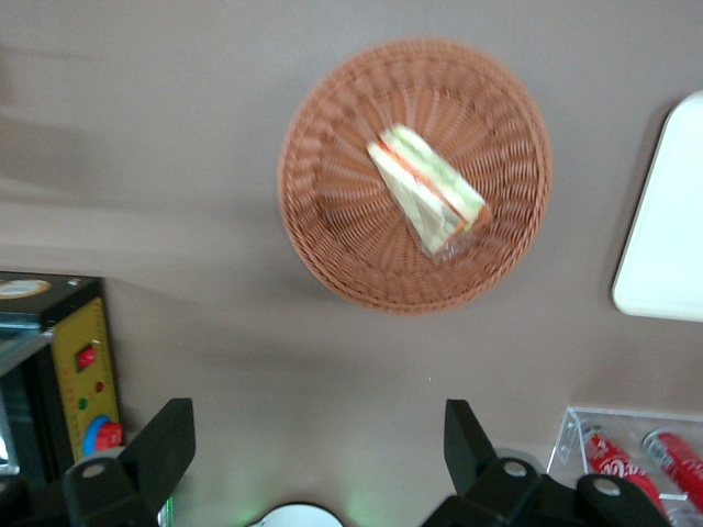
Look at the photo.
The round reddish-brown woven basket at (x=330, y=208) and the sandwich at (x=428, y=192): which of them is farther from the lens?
the round reddish-brown woven basket
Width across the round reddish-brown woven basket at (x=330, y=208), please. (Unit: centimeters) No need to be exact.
around 29 centimeters
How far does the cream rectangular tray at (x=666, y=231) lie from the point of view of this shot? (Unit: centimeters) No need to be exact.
around 52 centimeters
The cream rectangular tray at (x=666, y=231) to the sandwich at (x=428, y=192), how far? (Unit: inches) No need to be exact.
around 13 inches
